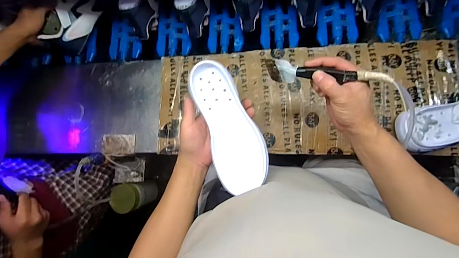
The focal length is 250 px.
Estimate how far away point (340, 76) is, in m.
0.362
